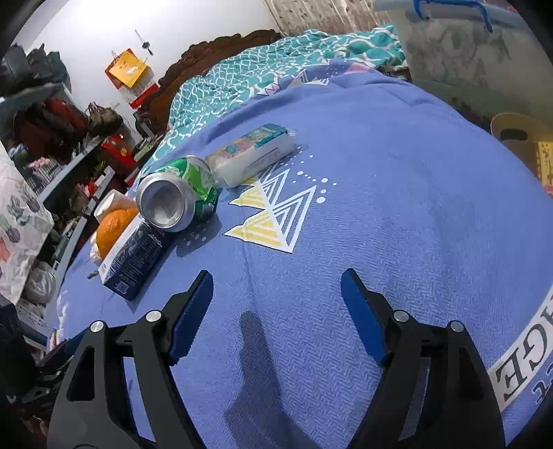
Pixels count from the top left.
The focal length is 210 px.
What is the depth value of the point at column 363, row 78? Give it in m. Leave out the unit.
0.292
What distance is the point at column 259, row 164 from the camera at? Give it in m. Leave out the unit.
0.236
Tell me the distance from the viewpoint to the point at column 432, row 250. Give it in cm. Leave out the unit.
10.6
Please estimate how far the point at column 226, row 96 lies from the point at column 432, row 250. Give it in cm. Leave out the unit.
121.8
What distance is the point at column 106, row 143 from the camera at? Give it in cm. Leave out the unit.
139.5
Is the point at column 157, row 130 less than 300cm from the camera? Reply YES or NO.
YES
